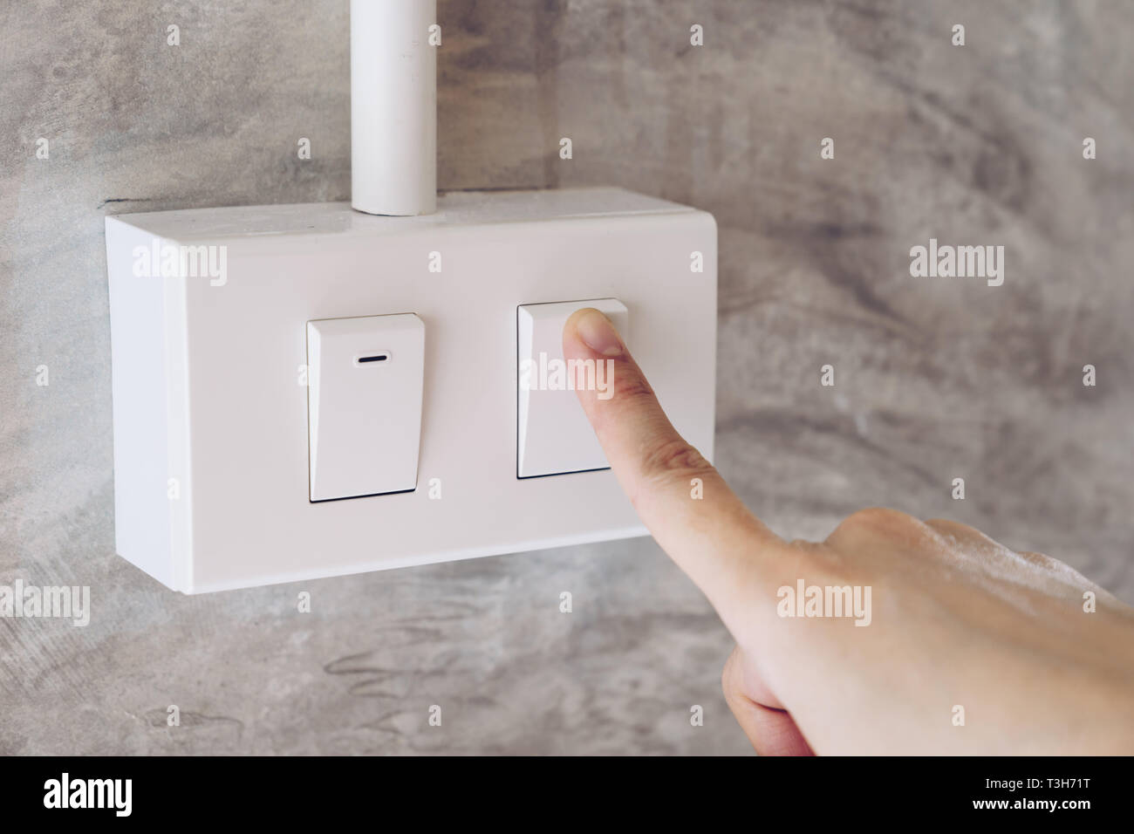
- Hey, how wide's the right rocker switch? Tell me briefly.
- Measured across, the right rocker switch comes to 1.9 centimetres.
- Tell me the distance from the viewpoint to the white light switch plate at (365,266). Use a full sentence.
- In camera coordinates, the white light switch plate at (365,266) has a depth of 32.8 centimetres.
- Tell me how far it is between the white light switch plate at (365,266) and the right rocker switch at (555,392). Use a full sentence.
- The right rocker switch at (555,392) lies at a distance from the white light switch plate at (365,266) of about 4.8 centimetres.
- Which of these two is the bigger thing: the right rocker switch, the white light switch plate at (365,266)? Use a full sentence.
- Of the right rocker switch and the white light switch plate at (365,266), the object with the longer maximum extent is the white light switch plate.
